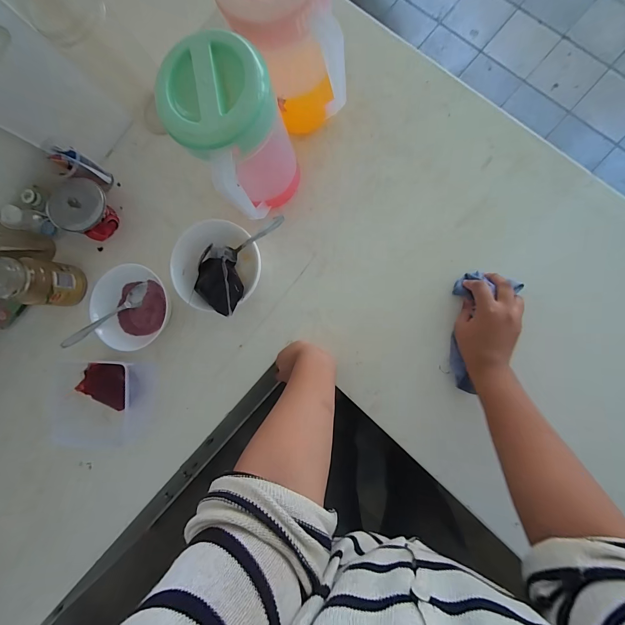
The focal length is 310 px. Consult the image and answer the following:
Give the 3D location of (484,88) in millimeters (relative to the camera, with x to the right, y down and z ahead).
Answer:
(648, -840, 1178)

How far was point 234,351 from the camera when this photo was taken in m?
0.548

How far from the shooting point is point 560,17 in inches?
46.64

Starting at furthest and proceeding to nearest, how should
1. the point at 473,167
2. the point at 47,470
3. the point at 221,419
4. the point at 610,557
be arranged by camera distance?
the point at 47,470, the point at 221,419, the point at 473,167, the point at 610,557

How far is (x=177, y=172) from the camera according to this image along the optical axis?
22.83 inches

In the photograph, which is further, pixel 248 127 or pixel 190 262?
pixel 190 262

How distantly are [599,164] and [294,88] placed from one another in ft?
4.285

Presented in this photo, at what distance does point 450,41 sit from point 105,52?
4.285 feet

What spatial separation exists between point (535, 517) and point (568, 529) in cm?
2.8

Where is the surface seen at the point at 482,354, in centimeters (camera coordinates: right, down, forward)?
(22.9, 5.6, 42.3)

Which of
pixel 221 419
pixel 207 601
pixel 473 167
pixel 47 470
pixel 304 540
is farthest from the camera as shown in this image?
pixel 47 470

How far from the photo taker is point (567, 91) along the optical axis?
115.5 centimetres

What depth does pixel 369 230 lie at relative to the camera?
0.521m

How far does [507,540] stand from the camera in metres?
0.446

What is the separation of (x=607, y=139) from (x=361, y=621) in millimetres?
1643

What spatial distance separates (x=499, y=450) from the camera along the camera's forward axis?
15.07 inches

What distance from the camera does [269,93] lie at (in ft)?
1.118

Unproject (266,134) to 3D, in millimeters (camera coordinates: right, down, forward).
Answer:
(-53, -207, 364)

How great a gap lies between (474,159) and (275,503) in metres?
0.551

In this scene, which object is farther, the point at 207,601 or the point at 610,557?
the point at 610,557

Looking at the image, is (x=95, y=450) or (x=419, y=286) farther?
(x=95, y=450)

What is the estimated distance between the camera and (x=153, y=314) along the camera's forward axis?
22.33 inches

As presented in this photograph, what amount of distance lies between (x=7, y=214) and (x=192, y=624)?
2.128 feet
